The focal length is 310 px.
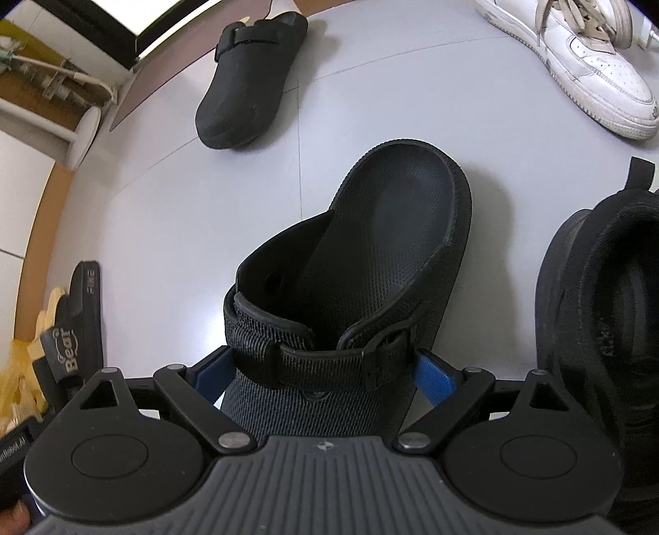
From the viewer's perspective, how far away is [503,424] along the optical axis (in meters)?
0.058

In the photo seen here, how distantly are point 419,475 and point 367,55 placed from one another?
40.7 centimetres

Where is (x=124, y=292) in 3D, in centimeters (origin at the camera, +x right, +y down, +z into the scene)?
(-29.9, 1.3, 39.2)

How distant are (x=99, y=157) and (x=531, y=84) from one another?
0.935m

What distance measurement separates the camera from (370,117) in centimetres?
27.5

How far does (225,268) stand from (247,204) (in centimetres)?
7.3

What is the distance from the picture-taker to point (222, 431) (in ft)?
0.203

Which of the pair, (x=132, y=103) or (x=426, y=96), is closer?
(x=426, y=96)

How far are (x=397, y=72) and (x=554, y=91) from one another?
174mm

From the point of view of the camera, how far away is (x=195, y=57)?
1.707 feet

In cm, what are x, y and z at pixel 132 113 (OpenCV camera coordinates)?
(-49.9, -44.5, 59.6)

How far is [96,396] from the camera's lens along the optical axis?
0.067 m

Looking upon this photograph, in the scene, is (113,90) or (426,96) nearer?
(426,96)

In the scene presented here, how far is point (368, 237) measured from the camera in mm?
179

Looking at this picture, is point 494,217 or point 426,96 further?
point 426,96

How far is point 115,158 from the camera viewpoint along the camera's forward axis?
555 mm

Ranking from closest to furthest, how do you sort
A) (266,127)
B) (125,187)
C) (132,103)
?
(266,127), (125,187), (132,103)

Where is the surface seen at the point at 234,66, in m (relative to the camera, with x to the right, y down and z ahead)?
(-0.105, -0.256, 0.286)

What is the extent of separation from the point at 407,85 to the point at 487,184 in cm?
14.6

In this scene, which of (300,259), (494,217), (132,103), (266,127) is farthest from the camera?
(132,103)

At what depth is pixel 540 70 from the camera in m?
0.205

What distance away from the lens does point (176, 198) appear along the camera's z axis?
37.9 cm

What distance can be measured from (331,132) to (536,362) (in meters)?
0.279
